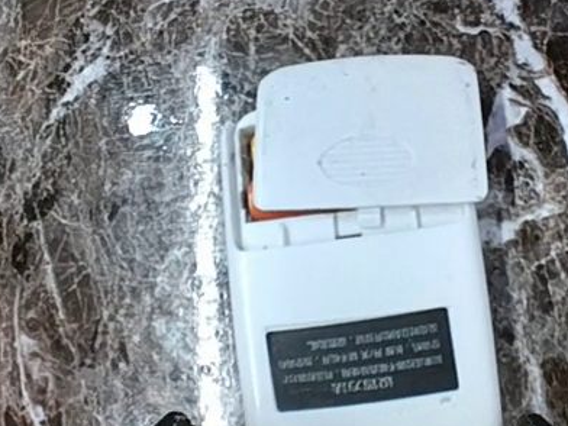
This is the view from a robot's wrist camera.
what length is the black label 1.4 inches.
